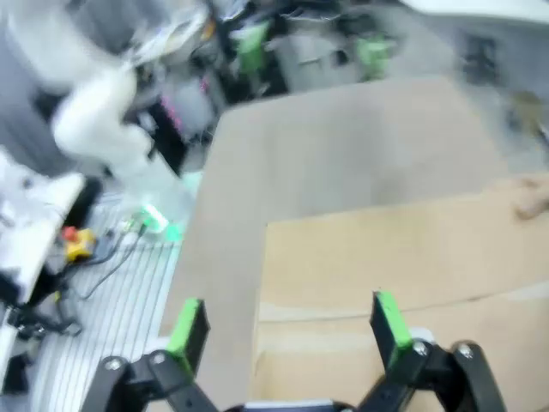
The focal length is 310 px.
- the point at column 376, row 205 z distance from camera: 463 mm
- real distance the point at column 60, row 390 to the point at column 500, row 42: 4220 mm
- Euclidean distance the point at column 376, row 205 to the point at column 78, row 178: 905 mm
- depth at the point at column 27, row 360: 581 mm
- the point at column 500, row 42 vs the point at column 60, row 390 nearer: The point at column 60, row 390
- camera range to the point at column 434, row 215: 310 mm
